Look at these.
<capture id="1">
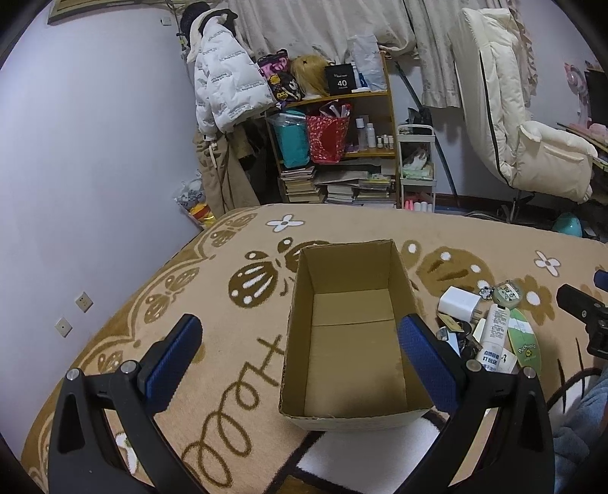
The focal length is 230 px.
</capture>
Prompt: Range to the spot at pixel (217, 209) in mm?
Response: 1331

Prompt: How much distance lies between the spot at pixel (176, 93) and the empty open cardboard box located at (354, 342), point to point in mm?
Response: 1650

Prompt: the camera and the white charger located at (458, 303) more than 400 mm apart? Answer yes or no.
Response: no

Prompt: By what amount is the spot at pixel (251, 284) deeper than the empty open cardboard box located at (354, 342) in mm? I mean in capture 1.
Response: 143

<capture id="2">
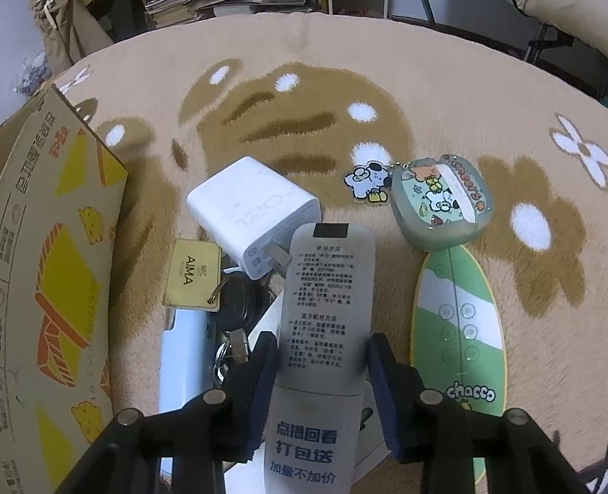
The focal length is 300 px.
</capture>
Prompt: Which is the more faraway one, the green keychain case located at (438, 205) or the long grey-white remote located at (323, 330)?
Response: green keychain case

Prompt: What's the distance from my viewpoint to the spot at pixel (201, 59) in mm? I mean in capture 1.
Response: 783

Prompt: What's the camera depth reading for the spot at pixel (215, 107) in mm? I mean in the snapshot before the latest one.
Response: 856

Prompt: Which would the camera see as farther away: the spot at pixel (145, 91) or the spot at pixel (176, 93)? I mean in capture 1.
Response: spot at pixel (176, 93)

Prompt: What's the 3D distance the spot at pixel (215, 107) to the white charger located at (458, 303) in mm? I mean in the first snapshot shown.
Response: 1099

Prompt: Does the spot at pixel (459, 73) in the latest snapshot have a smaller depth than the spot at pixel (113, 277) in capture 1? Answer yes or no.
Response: yes

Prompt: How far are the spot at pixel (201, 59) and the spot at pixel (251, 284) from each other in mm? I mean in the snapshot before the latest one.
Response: 1112

